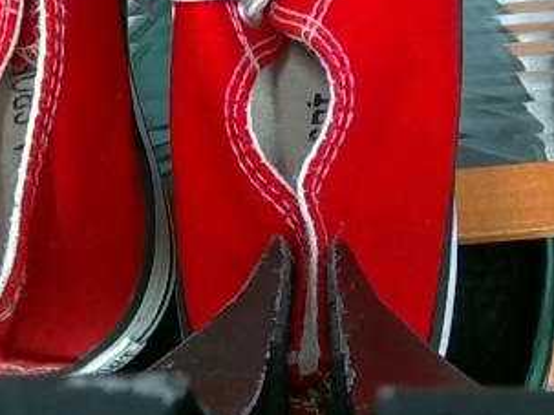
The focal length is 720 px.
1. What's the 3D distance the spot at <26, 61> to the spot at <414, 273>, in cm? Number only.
9.5
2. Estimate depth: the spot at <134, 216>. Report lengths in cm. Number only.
16.5
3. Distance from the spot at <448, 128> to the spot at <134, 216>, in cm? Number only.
7.3
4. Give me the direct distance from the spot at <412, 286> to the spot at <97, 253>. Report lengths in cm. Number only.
6.8
